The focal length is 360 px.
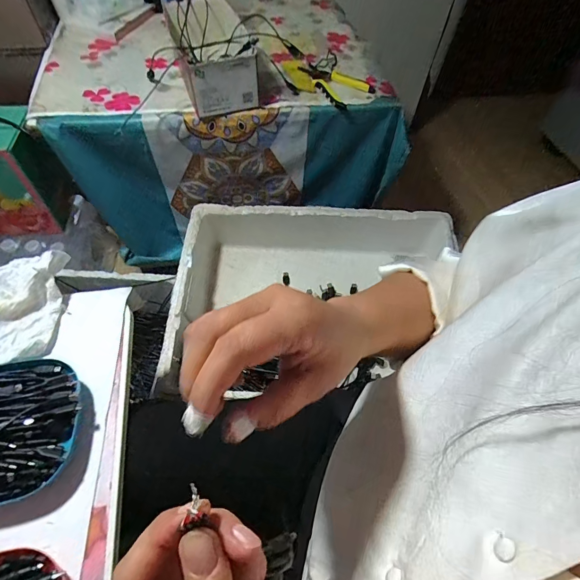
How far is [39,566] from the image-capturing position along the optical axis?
302mm

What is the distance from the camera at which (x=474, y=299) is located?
0.933 ft

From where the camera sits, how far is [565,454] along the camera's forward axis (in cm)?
17.3

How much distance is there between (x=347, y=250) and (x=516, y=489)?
0.758 m

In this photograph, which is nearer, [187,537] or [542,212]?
[187,537]

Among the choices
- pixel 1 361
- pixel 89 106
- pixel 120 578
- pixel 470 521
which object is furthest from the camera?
pixel 89 106

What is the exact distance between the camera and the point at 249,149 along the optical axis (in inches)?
29.59

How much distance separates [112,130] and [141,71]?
17.8 centimetres

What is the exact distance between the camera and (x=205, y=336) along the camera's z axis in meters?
0.187

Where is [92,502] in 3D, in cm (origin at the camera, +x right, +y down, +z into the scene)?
(-19.2, 20.6, 35.2)

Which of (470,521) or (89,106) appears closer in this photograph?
(470,521)

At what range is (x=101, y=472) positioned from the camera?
0.368 meters

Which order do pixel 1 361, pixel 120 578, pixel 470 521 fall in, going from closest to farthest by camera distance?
pixel 120 578 → pixel 470 521 → pixel 1 361

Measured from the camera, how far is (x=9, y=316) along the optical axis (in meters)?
0.425

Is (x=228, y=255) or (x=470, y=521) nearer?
(x=470, y=521)

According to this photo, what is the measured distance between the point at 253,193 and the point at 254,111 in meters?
0.207

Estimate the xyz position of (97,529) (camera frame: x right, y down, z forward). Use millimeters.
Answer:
(-183, 227, 343)

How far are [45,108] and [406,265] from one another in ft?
2.313

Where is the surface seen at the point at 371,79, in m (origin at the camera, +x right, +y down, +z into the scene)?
(0.172, -0.447, 0.769)

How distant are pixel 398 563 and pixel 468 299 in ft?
0.625

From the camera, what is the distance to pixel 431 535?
0.204m

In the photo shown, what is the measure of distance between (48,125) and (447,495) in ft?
2.567

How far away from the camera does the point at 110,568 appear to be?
1.088 ft
